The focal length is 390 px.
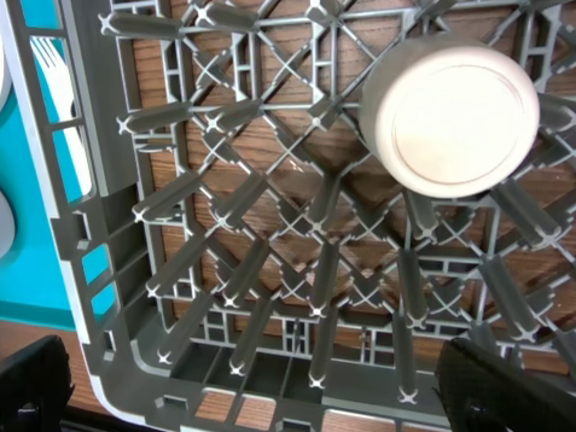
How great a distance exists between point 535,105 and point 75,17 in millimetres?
243

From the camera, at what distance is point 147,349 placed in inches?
12.55

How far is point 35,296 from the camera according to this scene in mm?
389

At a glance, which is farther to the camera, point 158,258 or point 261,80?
point 158,258

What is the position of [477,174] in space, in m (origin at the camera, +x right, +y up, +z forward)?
(0.071, 0.016, 0.153)

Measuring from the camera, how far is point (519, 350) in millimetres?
289

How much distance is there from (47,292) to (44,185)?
21.7cm

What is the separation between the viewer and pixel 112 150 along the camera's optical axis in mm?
266

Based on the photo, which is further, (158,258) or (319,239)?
(158,258)

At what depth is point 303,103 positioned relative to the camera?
26.0 cm

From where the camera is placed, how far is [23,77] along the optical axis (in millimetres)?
196

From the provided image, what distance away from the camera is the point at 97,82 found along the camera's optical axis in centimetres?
24.6

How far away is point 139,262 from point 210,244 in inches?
2.47

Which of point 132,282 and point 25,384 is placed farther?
point 132,282

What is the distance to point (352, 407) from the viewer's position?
282 millimetres

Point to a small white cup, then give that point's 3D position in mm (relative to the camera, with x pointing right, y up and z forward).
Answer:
[453, 114], at (59, 37, 146)

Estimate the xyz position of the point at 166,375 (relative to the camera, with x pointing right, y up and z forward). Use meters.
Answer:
(-0.099, -0.130, 0.311)

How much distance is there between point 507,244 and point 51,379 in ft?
0.87
